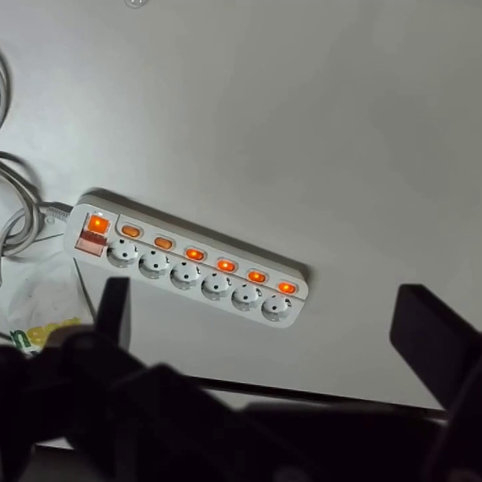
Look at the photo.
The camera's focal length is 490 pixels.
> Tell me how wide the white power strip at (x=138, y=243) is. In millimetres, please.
88 mm
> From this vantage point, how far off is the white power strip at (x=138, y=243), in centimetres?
60.4 cm
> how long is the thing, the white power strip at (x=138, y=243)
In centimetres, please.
31.4 cm
